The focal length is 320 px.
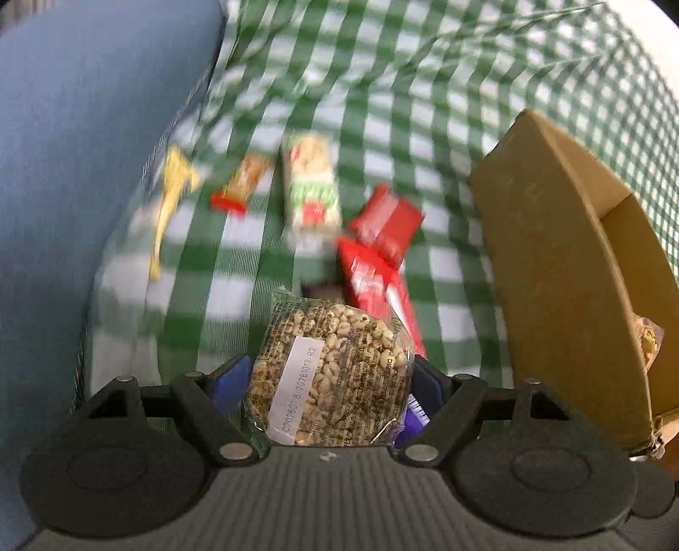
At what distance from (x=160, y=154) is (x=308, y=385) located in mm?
217

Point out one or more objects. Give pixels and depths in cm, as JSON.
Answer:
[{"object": "red wrapper", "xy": [388, 221], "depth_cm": 27.1}, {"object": "green-checked cloth", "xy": [382, 85], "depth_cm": 36.1}, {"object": "open cardboard box", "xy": [565, 276], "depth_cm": 20.0}, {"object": "green label", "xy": [312, 191], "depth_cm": 24.0}, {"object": "yellow packet", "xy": [172, 199], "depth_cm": 20.3}, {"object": "blue cushion", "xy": [85, 148], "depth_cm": 11.1}]

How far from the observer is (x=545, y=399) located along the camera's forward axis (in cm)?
7.4

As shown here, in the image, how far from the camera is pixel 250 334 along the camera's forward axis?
0.200 meters

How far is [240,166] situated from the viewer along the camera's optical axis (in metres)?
0.254

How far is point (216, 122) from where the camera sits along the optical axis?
270mm

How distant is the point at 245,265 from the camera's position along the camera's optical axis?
0.223 meters

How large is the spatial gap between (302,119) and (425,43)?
26.9 centimetres

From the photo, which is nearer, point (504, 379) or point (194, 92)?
point (504, 379)

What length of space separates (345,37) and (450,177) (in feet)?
0.869

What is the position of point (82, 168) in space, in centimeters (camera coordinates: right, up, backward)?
(-12.2, 5.7, -11.2)

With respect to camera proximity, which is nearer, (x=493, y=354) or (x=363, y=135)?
(x=493, y=354)

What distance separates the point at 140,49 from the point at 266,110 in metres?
0.176

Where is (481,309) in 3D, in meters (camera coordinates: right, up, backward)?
(0.137, -0.023, -0.264)

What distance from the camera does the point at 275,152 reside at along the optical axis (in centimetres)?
28.2

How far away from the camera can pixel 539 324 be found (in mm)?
221

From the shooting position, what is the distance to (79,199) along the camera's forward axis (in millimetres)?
115
